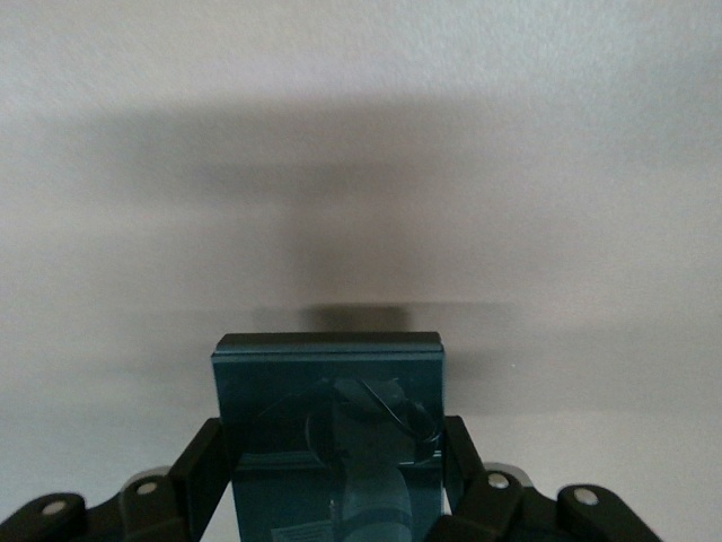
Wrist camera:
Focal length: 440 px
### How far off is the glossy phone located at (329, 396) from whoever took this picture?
12.6 centimetres.

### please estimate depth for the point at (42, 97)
14.0 centimetres.

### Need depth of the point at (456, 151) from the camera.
13.6 centimetres.

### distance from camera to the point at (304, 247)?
15.3 centimetres.

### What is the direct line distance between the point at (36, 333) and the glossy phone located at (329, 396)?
13.3 centimetres.

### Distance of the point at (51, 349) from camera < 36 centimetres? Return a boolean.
True

